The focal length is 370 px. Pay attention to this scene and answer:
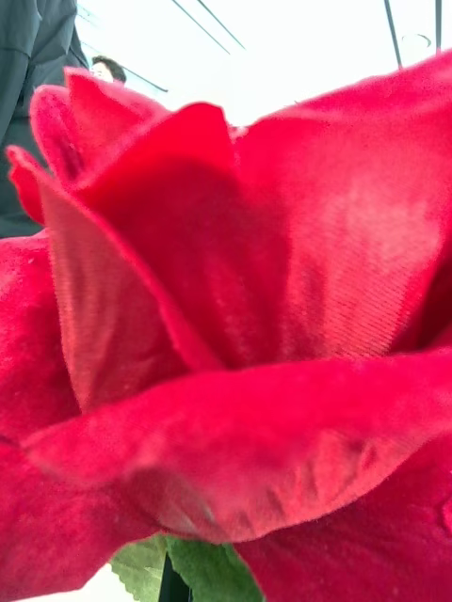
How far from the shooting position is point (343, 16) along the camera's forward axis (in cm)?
368.0

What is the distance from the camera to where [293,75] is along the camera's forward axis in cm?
487.0

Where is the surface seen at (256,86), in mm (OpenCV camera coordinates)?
(463, -3059, 5192)

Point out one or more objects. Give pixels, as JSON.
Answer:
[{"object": "red flower", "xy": [245, 356]}]

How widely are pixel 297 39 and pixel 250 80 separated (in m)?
1.05

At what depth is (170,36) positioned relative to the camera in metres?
4.70

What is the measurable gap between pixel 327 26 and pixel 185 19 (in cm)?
172.0

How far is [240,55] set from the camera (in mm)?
5066

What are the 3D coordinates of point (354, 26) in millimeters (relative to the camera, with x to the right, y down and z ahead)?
(1320, -2785, 3692)

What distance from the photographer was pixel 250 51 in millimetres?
4936

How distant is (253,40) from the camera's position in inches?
181.54

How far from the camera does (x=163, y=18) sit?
440.2 centimetres

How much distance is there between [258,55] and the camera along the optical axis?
16.119 ft
